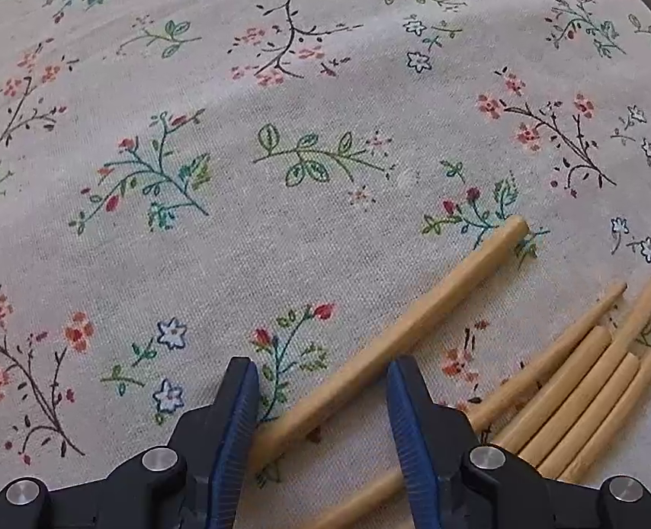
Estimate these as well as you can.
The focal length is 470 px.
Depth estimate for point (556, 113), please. Around 0.161 meters
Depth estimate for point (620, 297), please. Around 0.139 meters
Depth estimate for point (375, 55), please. Around 0.164 meters
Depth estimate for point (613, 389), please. Around 0.124 meters
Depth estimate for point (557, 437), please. Around 0.119 meters
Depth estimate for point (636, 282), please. Around 0.141 meters
